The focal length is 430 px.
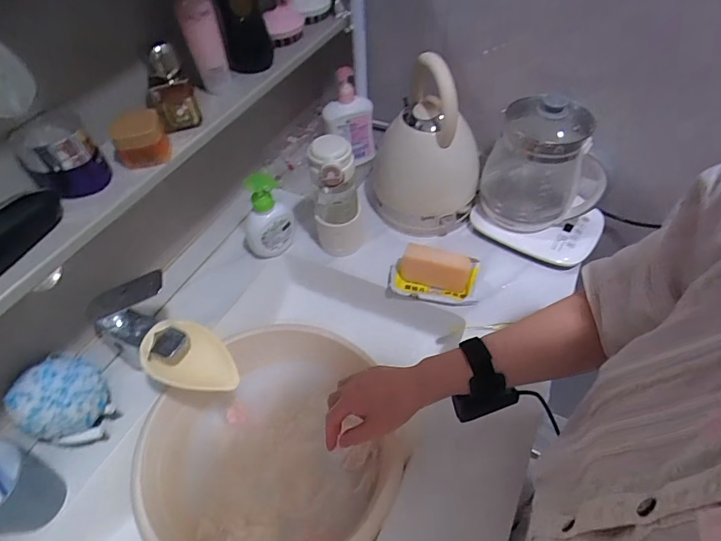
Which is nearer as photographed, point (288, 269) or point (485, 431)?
point (485, 431)

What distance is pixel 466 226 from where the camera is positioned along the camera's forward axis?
0.803 m

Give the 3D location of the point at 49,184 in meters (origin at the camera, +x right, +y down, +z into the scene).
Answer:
(-0.328, -0.091, 0.456)

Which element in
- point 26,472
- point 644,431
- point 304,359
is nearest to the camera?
point 644,431

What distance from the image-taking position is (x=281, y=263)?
76.8cm

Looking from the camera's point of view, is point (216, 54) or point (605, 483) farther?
point (216, 54)

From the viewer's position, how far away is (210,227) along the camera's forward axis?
2.628 feet

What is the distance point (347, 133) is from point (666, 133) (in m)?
0.595

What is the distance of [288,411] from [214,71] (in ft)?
1.647

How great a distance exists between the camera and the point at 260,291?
30.02 inches

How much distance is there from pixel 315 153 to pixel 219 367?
12.92 inches

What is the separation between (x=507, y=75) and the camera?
89.8cm

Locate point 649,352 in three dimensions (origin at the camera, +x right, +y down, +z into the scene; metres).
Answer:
(0.200, 0.057, 0.299)

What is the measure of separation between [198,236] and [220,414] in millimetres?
320

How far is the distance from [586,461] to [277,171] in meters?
0.748

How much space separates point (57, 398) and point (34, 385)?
1.20 inches

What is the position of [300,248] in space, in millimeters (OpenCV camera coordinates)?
(-107, -40, 775)

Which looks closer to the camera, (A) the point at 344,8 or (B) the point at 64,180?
(B) the point at 64,180

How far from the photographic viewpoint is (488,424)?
553 millimetres

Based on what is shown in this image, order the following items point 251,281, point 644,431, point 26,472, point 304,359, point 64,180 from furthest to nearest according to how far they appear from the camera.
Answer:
point 251,281, point 304,359, point 26,472, point 64,180, point 644,431

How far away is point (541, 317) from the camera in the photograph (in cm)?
46.4

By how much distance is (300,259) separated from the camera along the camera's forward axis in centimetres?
77.1

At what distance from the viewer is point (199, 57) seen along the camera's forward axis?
0.575m
